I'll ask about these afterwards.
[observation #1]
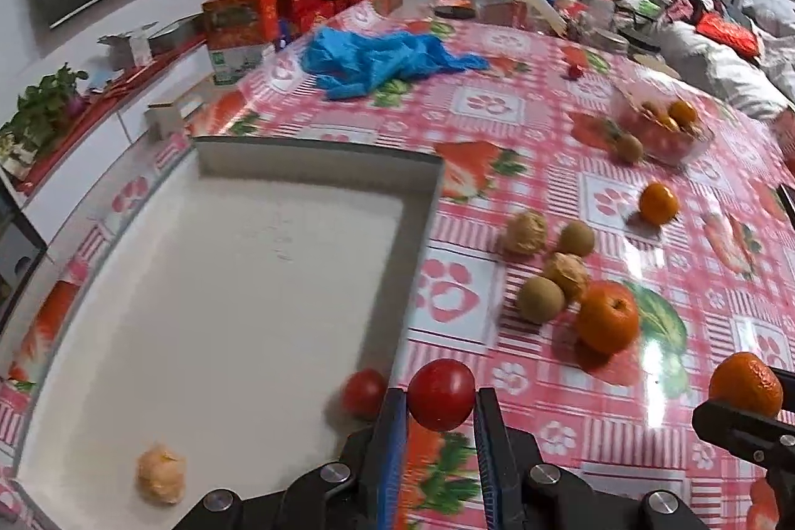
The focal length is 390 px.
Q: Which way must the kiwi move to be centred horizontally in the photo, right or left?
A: left
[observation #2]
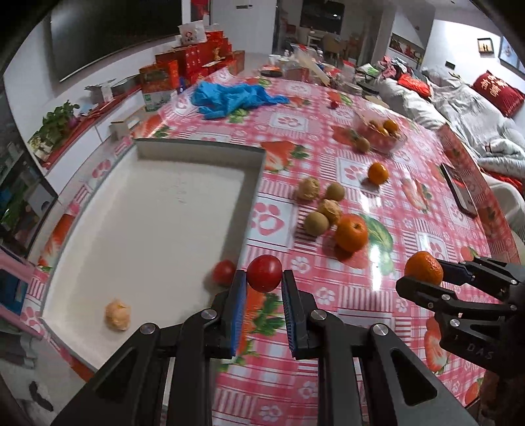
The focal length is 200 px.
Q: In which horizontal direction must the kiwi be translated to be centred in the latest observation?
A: left
